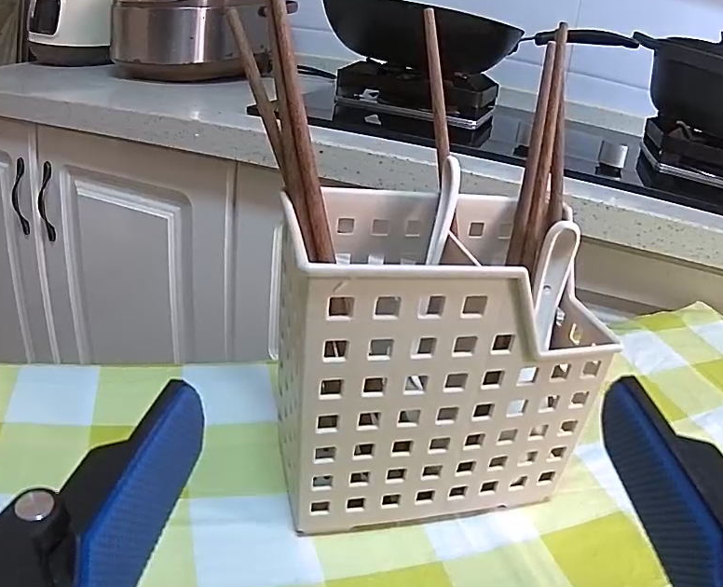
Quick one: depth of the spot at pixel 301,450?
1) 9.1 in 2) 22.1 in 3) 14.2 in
1) 9.1 in
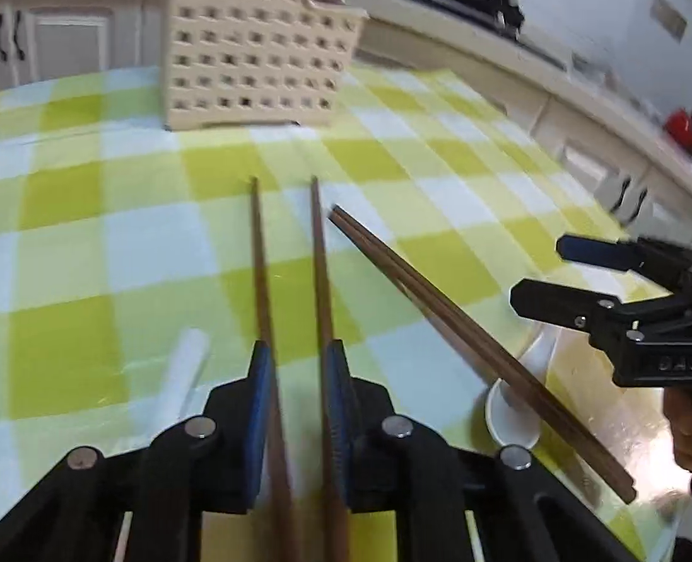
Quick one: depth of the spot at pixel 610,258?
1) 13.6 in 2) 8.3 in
2) 8.3 in
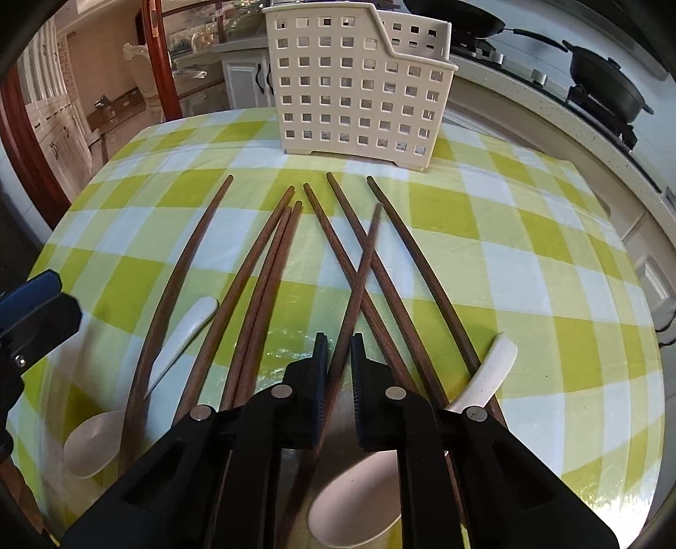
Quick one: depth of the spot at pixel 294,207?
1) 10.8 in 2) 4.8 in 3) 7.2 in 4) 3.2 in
3) 7.2 in
